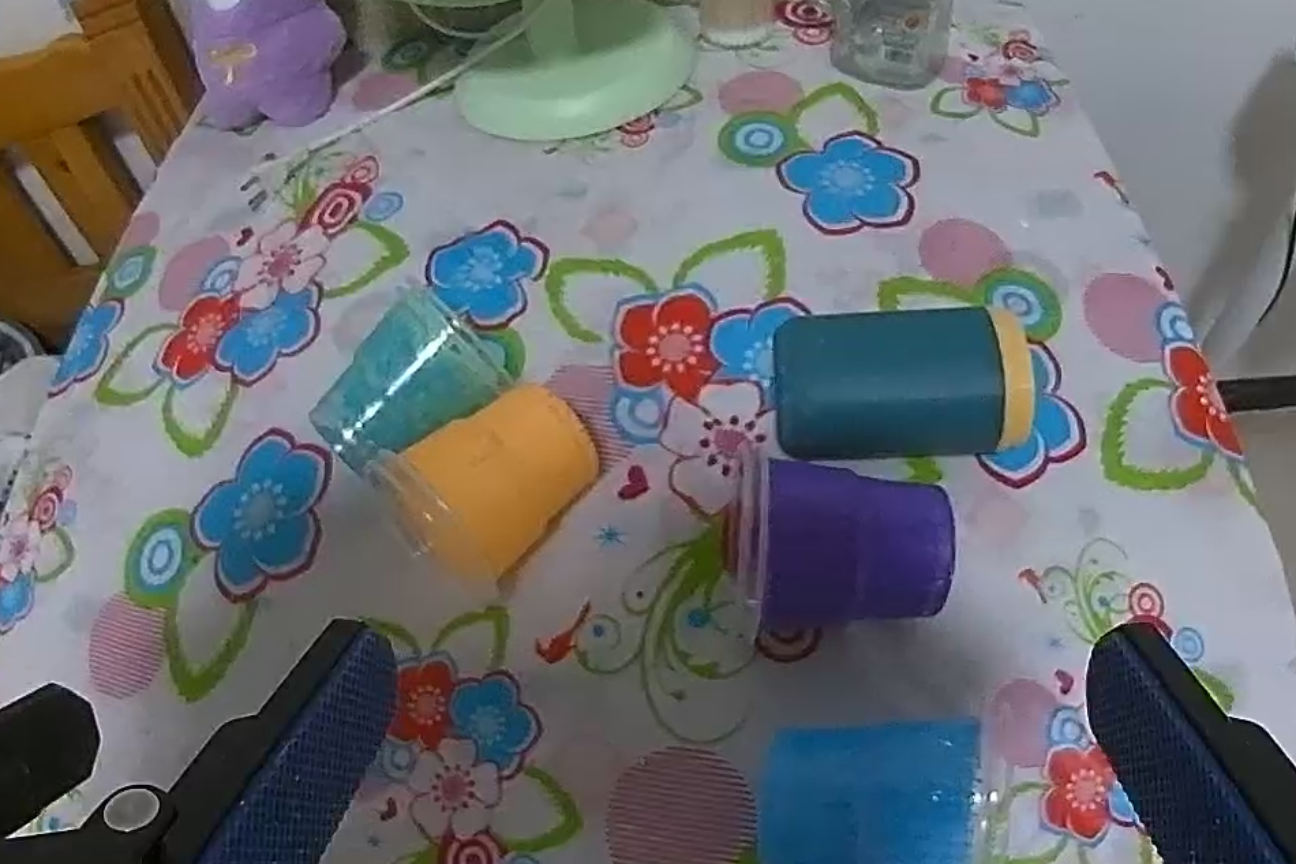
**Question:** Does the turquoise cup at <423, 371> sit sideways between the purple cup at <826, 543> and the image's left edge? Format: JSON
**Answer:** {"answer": "yes"}

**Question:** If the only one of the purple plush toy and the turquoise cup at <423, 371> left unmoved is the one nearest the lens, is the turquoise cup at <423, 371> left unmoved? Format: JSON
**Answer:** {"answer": "yes"}

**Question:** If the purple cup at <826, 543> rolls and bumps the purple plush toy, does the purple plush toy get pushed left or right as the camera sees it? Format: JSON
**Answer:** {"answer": "left"}

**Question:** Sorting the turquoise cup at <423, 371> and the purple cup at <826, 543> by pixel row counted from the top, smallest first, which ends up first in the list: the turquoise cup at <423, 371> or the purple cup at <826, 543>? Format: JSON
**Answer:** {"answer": "the turquoise cup"}

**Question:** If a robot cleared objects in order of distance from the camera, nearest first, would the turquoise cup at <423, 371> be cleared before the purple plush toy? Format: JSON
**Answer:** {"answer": "yes"}

